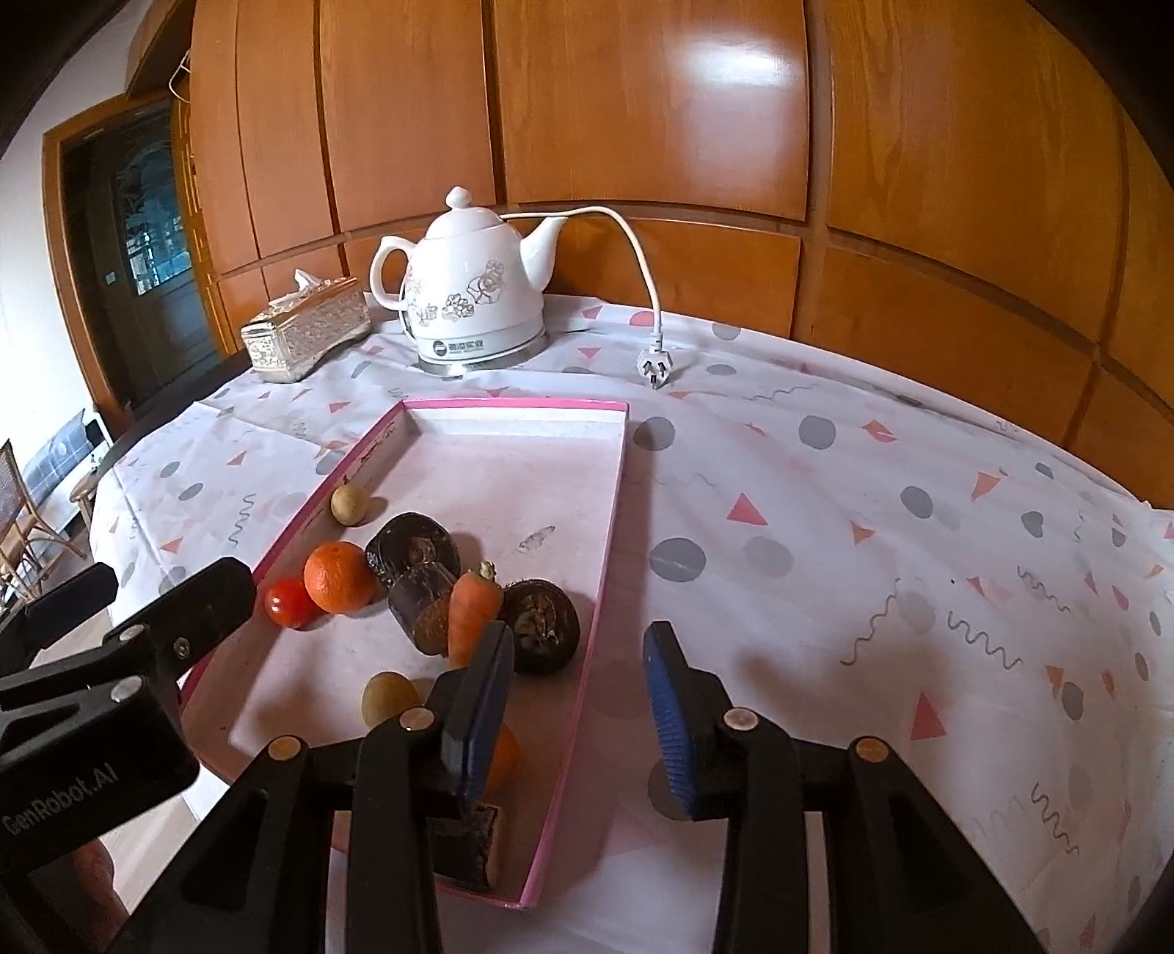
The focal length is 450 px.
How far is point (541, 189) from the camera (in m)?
0.443
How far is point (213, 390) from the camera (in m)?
0.544
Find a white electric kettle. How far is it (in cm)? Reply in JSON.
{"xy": [474, 293], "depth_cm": 38.5}
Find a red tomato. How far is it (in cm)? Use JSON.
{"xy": [290, 602], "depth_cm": 19.6}
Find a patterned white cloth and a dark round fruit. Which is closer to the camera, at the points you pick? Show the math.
Patterned white cloth: pixel (844, 513), depth ~ 26.6 cm
Dark round fruit: pixel (544, 635), depth ~ 17.9 cm
Depths: 17.9 < 26.6
Closer to the camera: dark round fruit
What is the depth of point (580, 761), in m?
0.159
